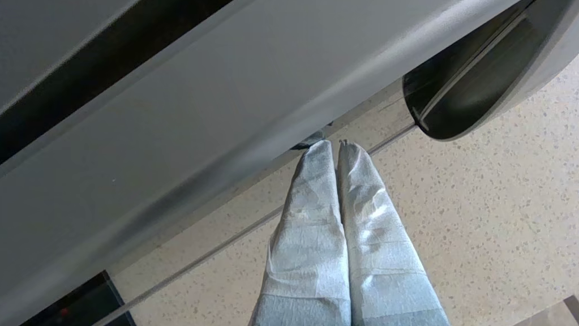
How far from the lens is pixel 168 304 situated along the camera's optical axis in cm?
34.7

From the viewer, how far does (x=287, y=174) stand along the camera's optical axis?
340 millimetres

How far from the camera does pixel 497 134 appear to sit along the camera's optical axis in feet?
1.032

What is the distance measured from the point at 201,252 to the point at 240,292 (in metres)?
0.053

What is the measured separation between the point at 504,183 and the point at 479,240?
0.181ft

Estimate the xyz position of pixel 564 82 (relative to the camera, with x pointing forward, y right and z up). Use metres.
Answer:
(0.317, 0.244, 0.071)

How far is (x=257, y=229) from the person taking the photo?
339 millimetres

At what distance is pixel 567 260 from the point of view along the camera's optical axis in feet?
1.008

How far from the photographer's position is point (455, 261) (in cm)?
31.6

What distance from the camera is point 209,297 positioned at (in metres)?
0.342

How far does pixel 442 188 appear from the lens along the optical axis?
0.319 metres

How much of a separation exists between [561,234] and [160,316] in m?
0.374

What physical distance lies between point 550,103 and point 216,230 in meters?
0.321

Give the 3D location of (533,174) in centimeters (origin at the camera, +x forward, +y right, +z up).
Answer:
(31.1, 21.3, -1.0)

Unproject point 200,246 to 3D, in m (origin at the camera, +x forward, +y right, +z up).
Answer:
(0.345, -0.084, -0.079)

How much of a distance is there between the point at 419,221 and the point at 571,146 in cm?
14.7

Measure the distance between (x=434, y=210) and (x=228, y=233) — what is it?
0.618 feet

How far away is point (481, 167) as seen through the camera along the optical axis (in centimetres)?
31.5
